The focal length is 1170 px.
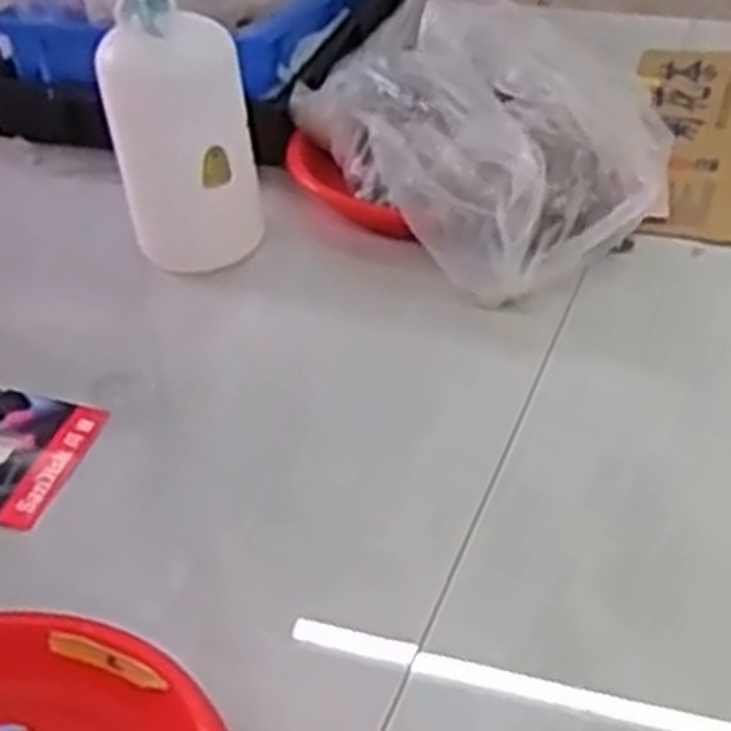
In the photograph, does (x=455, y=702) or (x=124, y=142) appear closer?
(x=455, y=702)

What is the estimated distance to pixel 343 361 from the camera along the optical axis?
2.608ft

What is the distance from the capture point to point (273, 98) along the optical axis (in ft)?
3.16

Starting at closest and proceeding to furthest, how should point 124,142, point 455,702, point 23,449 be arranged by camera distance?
1. point 455,702
2. point 23,449
3. point 124,142

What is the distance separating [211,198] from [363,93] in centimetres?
15.2

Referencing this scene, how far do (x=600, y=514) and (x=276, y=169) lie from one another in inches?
17.70

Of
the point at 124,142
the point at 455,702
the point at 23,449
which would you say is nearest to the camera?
the point at 455,702

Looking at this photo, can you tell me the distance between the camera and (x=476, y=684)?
55.6 cm

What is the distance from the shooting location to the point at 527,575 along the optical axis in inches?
24.22

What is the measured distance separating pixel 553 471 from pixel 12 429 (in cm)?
32.3

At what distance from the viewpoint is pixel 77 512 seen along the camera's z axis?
683mm

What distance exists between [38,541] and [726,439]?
39.3 cm

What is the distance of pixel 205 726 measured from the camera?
527 mm

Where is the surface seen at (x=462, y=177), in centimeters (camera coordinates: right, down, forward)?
(6.9, -13.2, 81.6)

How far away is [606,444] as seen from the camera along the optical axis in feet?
2.24

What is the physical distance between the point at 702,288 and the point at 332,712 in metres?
0.40

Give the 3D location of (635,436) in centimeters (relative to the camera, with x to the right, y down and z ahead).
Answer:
(16.1, 4.2, 68.5)

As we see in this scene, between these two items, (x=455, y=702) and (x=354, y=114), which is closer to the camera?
(x=455, y=702)

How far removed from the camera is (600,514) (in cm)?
64.3

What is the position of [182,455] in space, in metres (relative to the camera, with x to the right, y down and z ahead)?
(-0.107, 0.053, 0.717)

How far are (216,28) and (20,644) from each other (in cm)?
41.8

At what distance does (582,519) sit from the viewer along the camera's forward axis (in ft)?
2.10
